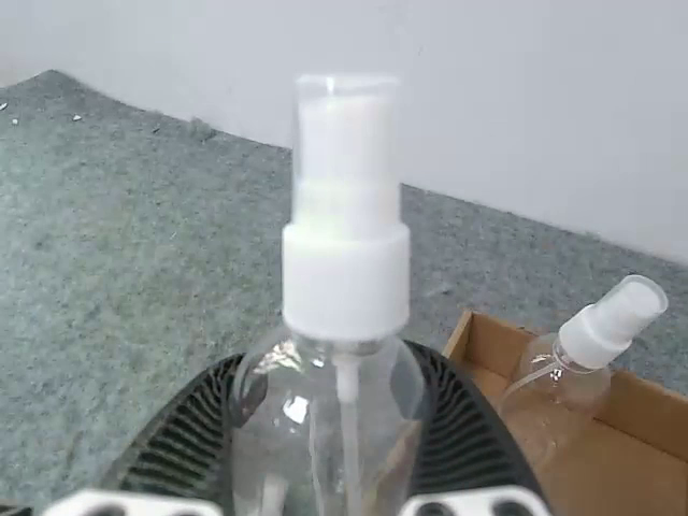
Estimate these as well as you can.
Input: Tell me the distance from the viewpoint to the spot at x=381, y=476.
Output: 98 mm
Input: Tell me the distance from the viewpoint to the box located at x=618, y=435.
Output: 354 mm
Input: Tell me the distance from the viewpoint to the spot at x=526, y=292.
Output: 443 mm
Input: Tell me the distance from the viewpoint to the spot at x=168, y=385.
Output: 358 mm
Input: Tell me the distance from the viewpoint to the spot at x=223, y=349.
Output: 380 mm
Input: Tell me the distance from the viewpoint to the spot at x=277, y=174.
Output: 532 mm
